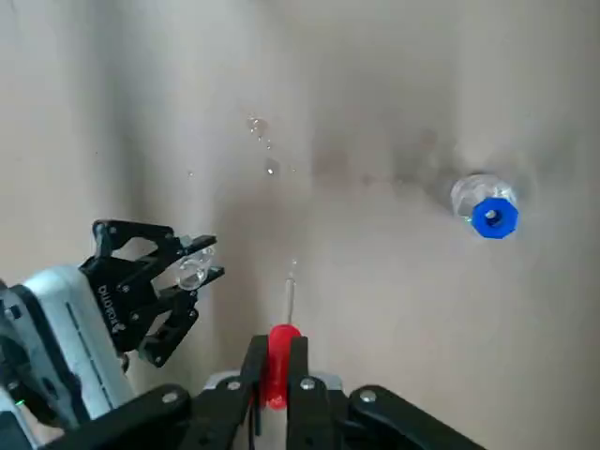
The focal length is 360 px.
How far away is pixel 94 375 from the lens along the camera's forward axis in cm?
20.1

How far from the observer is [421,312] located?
45.4cm

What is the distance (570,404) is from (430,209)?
28.1 cm

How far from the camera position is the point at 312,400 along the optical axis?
10.0 centimetres

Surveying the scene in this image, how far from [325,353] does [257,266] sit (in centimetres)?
15.7

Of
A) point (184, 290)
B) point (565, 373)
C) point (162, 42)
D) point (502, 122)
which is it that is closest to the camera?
point (184, 290)

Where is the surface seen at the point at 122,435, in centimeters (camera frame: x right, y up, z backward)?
(-4.4, -5.1, -8.8)

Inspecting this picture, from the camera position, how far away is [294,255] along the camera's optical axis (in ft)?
1.615

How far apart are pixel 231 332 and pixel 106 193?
0.298 metres

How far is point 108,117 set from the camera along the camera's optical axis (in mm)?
542

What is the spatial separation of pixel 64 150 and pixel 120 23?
0.740 ft

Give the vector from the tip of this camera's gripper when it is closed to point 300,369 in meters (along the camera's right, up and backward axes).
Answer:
(0.008, 0.007, 0.036)

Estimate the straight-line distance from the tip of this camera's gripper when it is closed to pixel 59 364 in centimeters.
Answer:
12.4

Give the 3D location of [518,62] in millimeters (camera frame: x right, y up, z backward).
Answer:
(217, 164, -359)

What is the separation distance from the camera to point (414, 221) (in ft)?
1.411

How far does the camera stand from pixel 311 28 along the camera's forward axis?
41.6cm

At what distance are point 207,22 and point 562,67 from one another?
1.311 ft

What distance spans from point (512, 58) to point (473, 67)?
1.38 inches

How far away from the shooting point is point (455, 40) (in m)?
0.372

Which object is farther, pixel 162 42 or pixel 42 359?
pixel 162 42

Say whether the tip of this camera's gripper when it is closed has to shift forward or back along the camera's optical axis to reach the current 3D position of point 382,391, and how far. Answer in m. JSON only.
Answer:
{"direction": "back", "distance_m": 0.053}

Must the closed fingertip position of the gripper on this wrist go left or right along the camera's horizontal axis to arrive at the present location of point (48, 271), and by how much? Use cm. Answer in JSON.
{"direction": "left", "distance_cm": 12.5}

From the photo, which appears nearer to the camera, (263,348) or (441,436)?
(441,436)

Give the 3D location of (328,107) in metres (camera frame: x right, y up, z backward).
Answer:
(0.032, 0.142, -0.431)

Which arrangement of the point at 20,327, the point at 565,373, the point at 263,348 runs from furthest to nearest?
the point at 565,373 → the point at 20,327 → the point at 263,348

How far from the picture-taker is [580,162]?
362mm

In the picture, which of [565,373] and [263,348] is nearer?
[263,348]
